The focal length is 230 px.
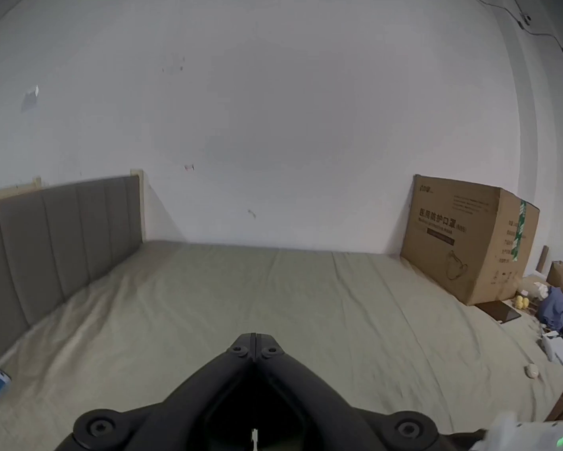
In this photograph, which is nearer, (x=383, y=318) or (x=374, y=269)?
(x=383, y=318)

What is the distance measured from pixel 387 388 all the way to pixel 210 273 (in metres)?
0.68

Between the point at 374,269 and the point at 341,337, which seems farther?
the point at 374,269

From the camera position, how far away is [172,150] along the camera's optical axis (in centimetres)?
101.0

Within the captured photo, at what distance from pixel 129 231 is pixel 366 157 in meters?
1.25

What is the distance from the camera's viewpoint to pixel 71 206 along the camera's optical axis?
0.48m

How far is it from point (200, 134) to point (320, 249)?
0.87m

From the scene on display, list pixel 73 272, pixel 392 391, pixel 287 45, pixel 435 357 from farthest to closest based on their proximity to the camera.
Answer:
1. pixel 287 45
2. pixel 73 272
3. pixel 435 357
4. pixel 392 391

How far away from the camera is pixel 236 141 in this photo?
104.2 cm

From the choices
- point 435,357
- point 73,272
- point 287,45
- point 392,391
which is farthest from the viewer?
point 287,45

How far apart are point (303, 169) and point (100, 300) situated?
1.02 metres

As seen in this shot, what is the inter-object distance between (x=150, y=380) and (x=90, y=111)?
55.32 inches

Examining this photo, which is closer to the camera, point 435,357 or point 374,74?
point 435,357

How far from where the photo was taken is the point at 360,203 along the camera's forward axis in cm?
118.9

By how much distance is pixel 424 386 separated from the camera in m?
0.35

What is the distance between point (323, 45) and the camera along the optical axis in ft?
3.13

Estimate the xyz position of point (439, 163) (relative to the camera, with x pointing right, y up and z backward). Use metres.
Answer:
(1.003, 0.396, -1.180)

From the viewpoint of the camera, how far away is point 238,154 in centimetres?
105.9

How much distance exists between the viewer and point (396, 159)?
3.771ft

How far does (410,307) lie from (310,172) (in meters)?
0.77

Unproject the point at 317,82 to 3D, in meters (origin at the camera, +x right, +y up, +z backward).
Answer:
(0.202, 0.733, -1.007)

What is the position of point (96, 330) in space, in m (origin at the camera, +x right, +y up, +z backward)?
(-0.447, -0.257, -0.382)

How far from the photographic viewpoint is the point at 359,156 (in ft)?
3.69
